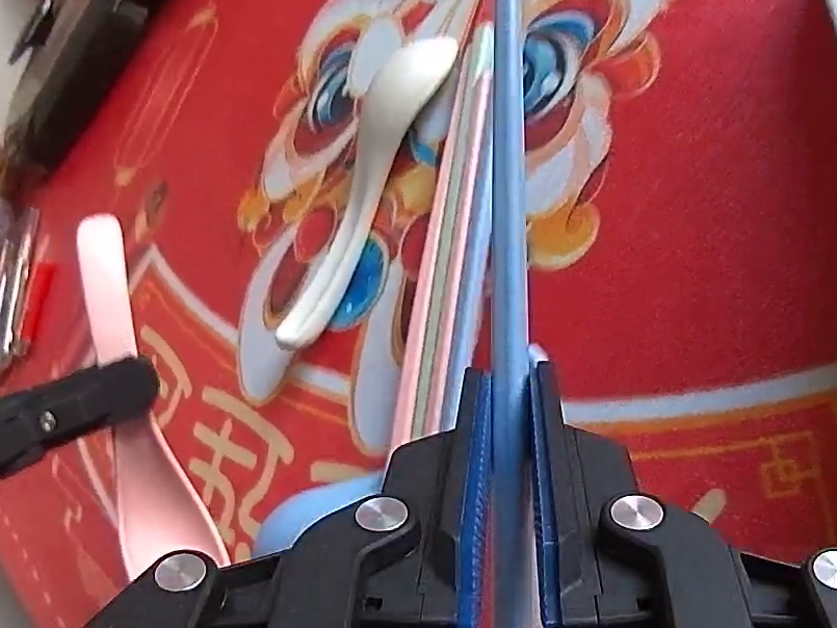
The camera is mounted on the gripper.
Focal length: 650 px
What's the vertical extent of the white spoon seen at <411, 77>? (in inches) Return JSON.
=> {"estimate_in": 0.6}
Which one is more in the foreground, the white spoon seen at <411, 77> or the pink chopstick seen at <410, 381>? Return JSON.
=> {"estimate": "pink chopstick"}
